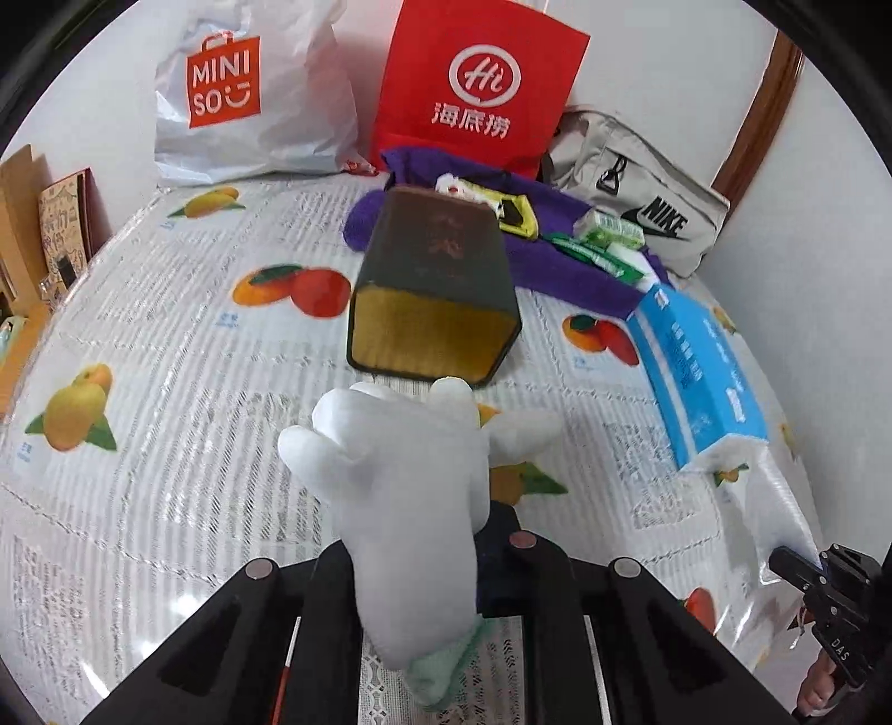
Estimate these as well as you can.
Facing the same way as the lens, would the grey Nike bag @ <641, 196> be off to your left or right? -> Right.
Suppose the image were accidentally flipped top-to-bottom. On which side of centre would the grey Nike bag @ <641, 196> then be, right or left? -> Right.
